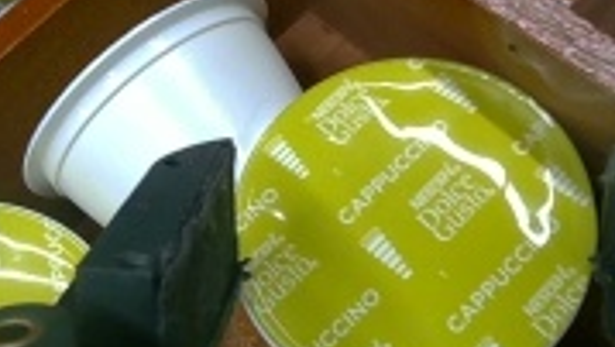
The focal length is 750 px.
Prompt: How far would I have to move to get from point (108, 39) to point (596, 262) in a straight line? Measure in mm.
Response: approx. 89 mm

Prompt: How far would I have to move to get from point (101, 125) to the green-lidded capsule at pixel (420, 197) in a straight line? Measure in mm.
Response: approx. 49 mm

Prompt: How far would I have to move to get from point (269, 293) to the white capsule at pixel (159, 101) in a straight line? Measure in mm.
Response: approx. 33 mm

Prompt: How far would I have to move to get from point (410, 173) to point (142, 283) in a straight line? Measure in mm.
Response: approx. 54 mm

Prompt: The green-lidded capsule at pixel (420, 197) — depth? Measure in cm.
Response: approx. 10.9 cm

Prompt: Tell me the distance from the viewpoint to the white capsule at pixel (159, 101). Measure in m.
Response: approx. 0.114 m

